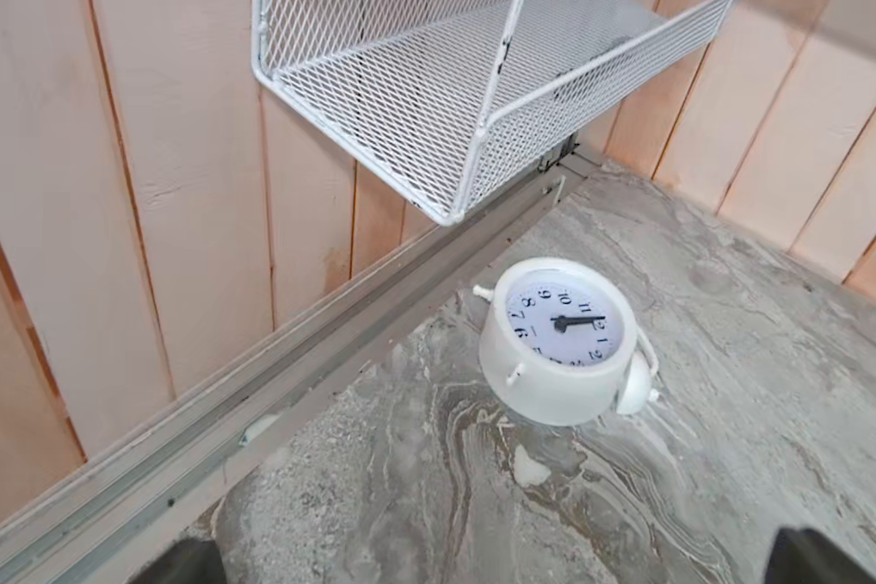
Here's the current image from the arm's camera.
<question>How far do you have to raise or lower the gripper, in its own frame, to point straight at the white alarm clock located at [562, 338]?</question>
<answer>11.1 cm down</answer>
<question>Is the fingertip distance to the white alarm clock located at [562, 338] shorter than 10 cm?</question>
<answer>nope</answer>
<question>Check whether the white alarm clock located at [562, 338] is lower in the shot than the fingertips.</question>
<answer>nope</answer>
